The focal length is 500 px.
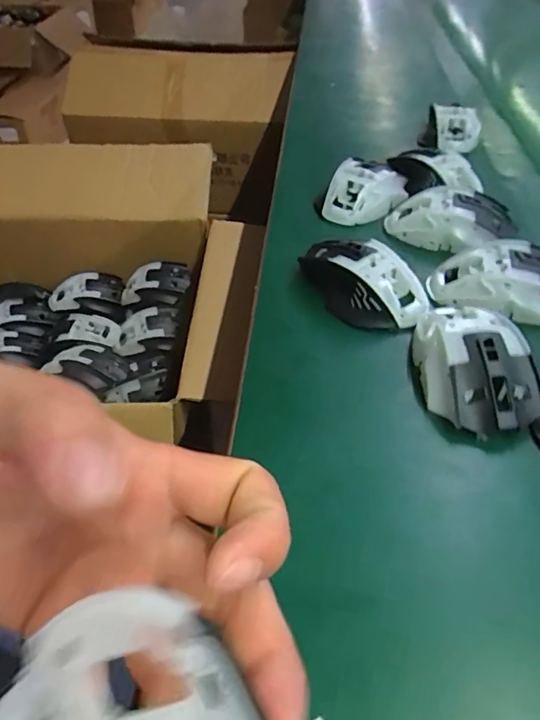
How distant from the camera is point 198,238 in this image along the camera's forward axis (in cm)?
73.6

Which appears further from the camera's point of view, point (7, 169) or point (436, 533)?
point (7, 169)

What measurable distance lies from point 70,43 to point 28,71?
0.249 meters

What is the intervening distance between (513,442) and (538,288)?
5.11 inches

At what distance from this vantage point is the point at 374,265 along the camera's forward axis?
0.391m

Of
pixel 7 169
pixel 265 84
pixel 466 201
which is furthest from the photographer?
pixel 265 84

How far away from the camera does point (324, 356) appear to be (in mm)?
381

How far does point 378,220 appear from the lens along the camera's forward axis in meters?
0.489

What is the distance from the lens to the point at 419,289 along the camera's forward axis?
40.3 centimetres

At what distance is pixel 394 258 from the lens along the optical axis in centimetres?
39.6

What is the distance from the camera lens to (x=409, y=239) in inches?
18.25

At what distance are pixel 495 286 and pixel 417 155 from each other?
0.713ft

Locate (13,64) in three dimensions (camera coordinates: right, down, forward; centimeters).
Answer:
(-109.2, -125.6, 211.9)

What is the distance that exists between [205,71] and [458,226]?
40.63 inches

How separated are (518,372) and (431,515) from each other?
0.107m

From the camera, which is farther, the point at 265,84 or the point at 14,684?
the point at 265,84

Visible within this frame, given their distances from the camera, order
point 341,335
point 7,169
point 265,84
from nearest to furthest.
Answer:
1. point 341,335
2. point 7,169
3. point 265,84

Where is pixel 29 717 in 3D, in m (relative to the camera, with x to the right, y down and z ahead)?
(-0.050, 0.075, 0.105)

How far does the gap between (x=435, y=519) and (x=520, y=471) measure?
0.196ft

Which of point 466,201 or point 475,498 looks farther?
point 466,201

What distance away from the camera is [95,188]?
0.889 m

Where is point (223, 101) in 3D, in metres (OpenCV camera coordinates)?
(-0.122, -0.676, 1.304)

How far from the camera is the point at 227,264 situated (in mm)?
798
